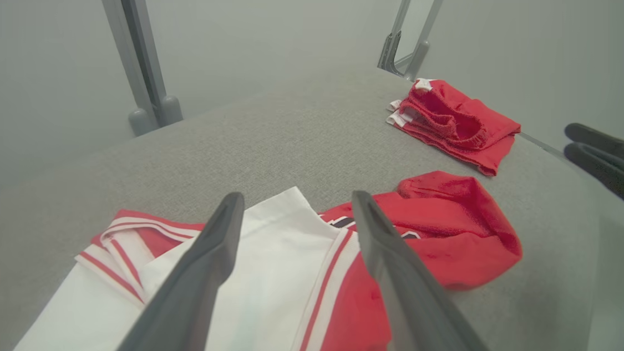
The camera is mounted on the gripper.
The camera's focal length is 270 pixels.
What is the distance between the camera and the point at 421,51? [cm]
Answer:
110.2
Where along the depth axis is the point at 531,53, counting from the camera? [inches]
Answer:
34.5
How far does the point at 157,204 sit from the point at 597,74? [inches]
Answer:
45.6
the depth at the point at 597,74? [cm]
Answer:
78.0
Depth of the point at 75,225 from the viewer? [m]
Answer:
0.224
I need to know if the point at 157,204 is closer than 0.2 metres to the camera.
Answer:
no
